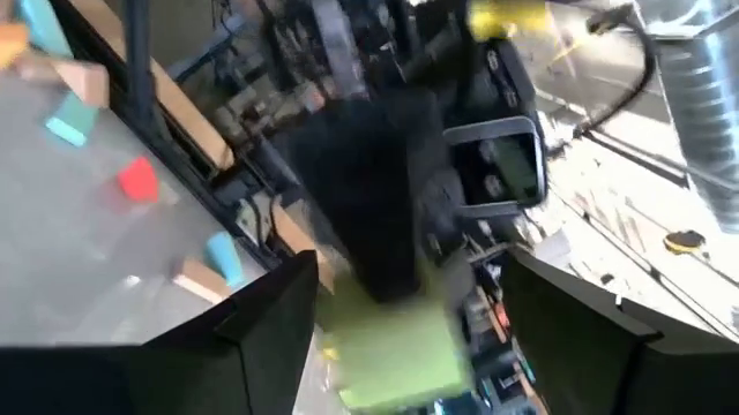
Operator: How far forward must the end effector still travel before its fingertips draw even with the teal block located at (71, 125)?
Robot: Around 27.0 cm.
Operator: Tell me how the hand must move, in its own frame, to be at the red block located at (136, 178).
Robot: Left 25.6 cm, down 5.6 cm, forward 28.3 cm.
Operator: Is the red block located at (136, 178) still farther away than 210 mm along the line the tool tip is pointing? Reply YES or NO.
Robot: YES.
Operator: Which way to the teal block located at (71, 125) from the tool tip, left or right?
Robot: Left.
